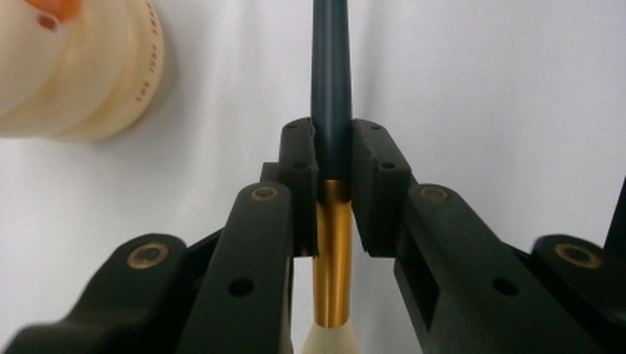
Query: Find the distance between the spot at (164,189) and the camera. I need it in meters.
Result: 0.193m.
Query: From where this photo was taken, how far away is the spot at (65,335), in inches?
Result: 1.7in.
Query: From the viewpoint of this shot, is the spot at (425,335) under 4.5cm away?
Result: No.
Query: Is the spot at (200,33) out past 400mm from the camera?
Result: No.
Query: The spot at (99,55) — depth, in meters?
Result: 0.136m.
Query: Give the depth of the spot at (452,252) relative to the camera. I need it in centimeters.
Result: 6.2cm.
